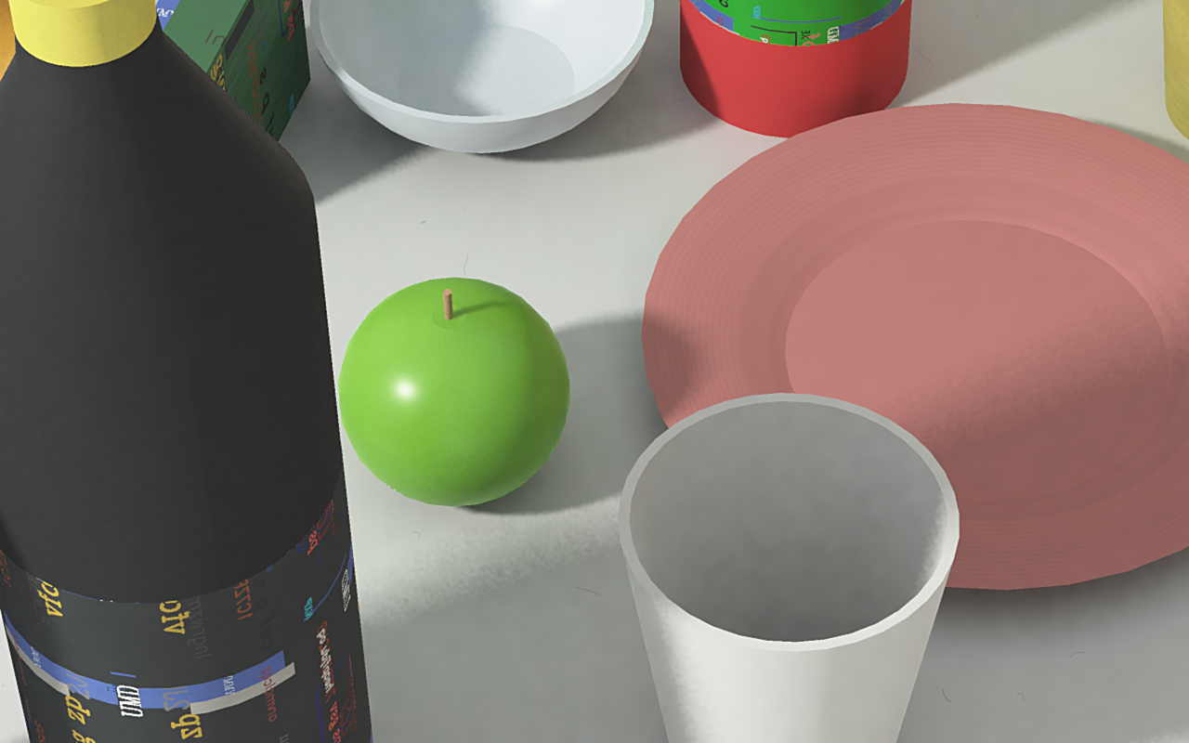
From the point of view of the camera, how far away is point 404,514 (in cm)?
103.4

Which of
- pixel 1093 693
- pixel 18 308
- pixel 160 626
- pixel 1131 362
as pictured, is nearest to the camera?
pixel 18 308

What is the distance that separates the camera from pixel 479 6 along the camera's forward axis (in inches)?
46.37

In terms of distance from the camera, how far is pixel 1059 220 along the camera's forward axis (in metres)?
1.105

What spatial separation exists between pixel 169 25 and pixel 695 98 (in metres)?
0.181

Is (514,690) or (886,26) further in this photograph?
(886,26)

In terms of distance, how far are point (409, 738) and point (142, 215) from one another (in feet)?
0.893

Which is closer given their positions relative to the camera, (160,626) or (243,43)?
(160,626)

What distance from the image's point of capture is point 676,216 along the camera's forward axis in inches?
44.02

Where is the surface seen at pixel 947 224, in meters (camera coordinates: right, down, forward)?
(0.111, -0.046, 1.108)

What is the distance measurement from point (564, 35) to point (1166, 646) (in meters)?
0.310

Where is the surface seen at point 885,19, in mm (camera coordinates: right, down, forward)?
(93, -113, 1120)

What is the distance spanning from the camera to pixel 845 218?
110.5 centimetres

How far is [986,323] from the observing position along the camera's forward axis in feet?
3.535

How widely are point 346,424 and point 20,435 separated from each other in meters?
0.245

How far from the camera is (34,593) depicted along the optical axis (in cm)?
82.3

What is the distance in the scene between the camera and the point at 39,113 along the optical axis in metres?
0.740
